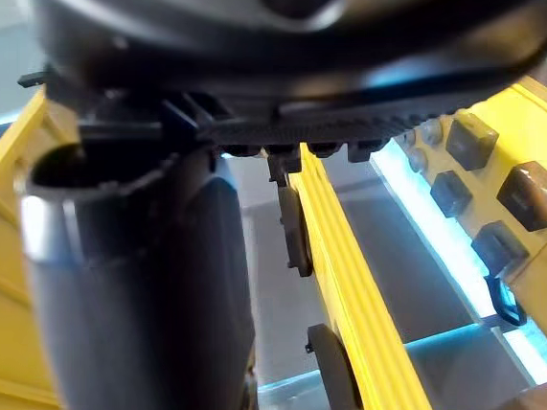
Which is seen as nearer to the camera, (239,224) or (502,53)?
(502,53)

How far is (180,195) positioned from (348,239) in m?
0.367

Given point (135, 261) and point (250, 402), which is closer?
point (135, 261)

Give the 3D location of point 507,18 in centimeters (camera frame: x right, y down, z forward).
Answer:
(4.2, -3.3, 5.1)

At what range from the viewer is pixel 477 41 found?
0.053 m

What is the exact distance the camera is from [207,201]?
61mm

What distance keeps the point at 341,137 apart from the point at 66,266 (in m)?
0.065

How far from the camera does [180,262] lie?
5.2 centimetres

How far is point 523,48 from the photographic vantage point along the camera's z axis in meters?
0.055

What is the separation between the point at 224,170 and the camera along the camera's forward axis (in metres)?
0.073

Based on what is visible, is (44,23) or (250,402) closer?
(44,23)

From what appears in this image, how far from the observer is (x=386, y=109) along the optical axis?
0.063 metres

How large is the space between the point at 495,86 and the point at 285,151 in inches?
3.12

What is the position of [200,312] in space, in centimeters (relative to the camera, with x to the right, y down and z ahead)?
(-1.4, 2.1, 5.6)

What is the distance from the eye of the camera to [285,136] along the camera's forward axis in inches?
2.92

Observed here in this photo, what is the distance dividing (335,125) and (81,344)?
0.213 ft

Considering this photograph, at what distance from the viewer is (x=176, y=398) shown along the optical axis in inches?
2.12

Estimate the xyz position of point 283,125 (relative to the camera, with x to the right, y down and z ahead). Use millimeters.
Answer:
(2, -18, 68)

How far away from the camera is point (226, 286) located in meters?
0.063

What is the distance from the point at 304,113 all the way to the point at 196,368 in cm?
5.7

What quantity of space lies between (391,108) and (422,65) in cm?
1.0
